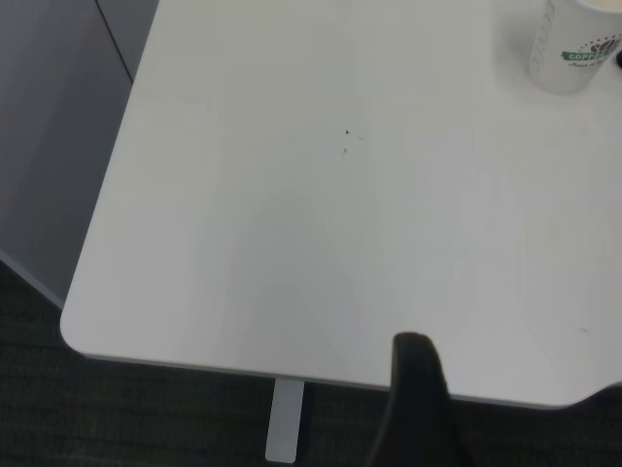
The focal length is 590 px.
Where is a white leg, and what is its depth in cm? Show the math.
Location: (282, 443)
Opposite edges: (270, 419), (299, 422)
Span in pixels = √((299 - 270)² + (422 - 419)²) = 29 px
Actual span ≈ 6.3 cm
Distance from the camera = focal length × actual span / span in pixels = 590 × 6.3 / 29 = 128.2 cm
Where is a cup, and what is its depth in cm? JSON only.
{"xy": [579, 33], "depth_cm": 50.8}
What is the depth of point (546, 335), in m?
0.491
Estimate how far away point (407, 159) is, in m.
0.571
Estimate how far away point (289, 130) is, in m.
0.592
